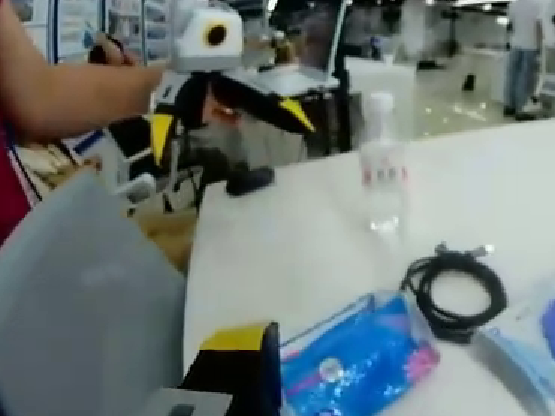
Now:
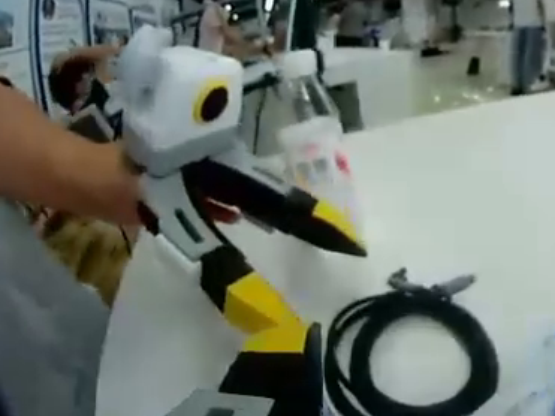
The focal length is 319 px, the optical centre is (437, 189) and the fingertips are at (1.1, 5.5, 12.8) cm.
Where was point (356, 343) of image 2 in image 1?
[422, 283]
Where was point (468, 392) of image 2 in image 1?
[491, 310]
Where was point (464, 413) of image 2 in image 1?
[489, 318]
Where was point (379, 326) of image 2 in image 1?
[434, 274]
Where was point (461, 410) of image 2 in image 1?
[487, 317]
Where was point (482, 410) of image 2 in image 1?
[499, 316]
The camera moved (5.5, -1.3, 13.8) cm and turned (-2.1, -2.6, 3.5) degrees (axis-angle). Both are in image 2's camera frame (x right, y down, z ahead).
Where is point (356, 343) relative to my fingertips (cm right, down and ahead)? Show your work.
Match in image 1: (422, 283)
Lens distortion: too large to triangulate
Estimated depth ≈ 18.2 cm
Right of the camera ≈ -5.2 cm
Down from the camera ≈ 9.9 cm
Offset = (right, down, depth) − fingertips = (-5.2, 9.9, 18.2) − (1.1, 5.5, 12.8) = (-6.3, 4.4, 5.4) cm
If I closed now, would that point be between the fingertips? no
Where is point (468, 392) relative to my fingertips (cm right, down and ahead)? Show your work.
Match in image 1: (491, 310)
Lens distortion: too large to triangulate
Estimated depth ≈ 14.9 cm
Right of the camera ≈ 1.7 cm
Down from the camera ≈ 11.3 cm
Offset = (right, down, depth) − fingertips = (1.7, 11.3, 14.9) − (1.1, 5.5, 12.8) = (0.6, 5.8, 2.1) cm
If I closed now, would that point be between the fingertips? no
